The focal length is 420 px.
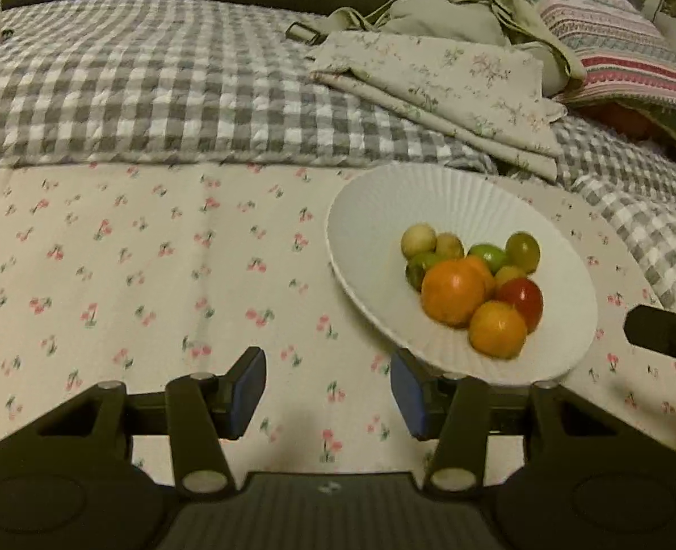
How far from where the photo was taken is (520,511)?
5.2cm

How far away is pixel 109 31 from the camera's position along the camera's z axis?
1.429 feet

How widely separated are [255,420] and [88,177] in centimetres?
25.7

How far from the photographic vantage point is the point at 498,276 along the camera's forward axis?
0.29 m

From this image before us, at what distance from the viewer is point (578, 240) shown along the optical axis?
37.2 centimetres

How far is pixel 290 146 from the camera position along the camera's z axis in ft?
1.21

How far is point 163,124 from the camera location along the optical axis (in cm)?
33.9

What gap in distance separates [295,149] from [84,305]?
0.741ft

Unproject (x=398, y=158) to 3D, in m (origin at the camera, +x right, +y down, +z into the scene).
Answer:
(0.059, -0.113, 0.399)

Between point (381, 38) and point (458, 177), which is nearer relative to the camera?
point (458, 177)

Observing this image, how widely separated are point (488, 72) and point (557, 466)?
0.57 m

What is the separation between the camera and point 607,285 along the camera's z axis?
33.4 centimetres

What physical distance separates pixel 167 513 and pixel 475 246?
30.2cm

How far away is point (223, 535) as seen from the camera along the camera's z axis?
0.05 m

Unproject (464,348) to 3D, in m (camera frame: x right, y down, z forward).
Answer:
(0.077, 0.045, 0.250)

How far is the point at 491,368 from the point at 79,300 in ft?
0.85

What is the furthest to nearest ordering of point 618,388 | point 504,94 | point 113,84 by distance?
point 504,94 > point 113,84 > point 618,388

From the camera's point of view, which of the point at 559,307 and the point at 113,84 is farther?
the point at 113,84

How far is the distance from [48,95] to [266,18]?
1.437 feet

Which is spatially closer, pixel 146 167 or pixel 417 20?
pixel 146 167

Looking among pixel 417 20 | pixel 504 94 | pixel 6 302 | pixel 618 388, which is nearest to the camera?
pixel 6 302

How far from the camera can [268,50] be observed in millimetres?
459

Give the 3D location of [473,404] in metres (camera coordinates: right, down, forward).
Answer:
(0.030, 0.029, 0.088)
